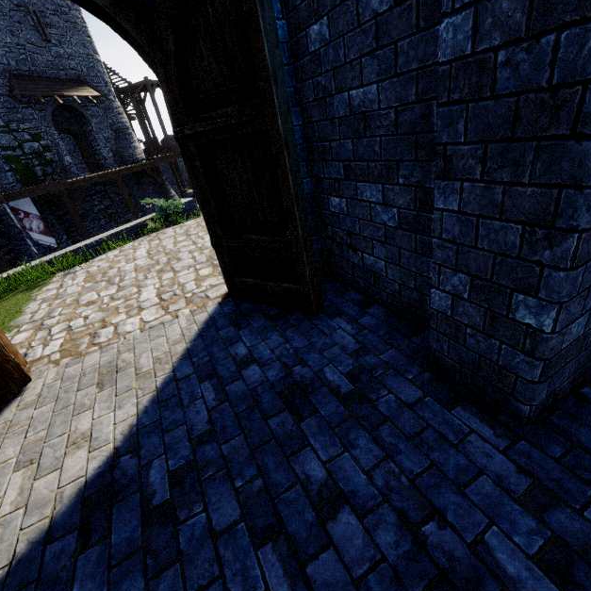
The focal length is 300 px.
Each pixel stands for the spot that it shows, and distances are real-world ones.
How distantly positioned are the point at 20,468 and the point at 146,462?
43.1 inches

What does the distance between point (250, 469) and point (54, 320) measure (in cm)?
445

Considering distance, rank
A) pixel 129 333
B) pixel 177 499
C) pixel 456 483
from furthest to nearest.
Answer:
pixel 129 333 > pixel 177 499 > pixel 456 483

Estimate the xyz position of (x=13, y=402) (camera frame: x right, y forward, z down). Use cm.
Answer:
(-291, 315, 110)

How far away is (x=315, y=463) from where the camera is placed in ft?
6.55

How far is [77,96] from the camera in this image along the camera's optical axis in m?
19.9

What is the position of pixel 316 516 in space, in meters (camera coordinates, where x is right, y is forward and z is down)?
(0.12, 1.73, 1.26)

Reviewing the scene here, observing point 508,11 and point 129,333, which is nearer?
point 508,11

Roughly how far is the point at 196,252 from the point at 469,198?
5679 mm

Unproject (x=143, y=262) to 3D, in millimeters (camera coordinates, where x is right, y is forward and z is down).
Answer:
(-3244, 6474, -711)

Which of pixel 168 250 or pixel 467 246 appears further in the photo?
pixel 168 250

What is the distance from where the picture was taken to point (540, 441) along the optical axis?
185 centimetres

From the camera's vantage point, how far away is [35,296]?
594 centimetres

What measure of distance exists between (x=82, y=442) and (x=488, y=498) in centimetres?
295

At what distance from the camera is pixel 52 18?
1879 centimetres

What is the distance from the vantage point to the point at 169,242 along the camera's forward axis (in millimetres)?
7464

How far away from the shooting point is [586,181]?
3.96ft

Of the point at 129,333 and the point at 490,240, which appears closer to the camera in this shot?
the point at 490,240

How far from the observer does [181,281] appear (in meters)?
5.17

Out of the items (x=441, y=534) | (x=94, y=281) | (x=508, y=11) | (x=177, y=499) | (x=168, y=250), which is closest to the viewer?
(x=508, y=11)

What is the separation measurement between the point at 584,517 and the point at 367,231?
248cm

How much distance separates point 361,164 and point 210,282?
307cm

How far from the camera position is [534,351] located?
168cm
